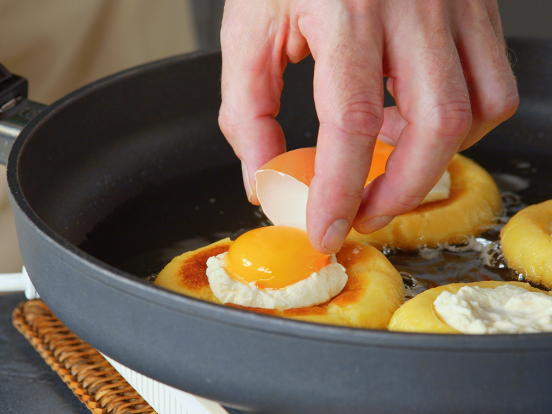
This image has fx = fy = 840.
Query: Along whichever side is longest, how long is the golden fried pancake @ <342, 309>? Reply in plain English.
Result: It's about 9 centimeters long.
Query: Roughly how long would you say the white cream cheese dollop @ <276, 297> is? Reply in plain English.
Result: It's 5 centimeters long.
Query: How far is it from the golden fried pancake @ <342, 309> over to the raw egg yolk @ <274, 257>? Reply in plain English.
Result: It comes to 3 centimeters.
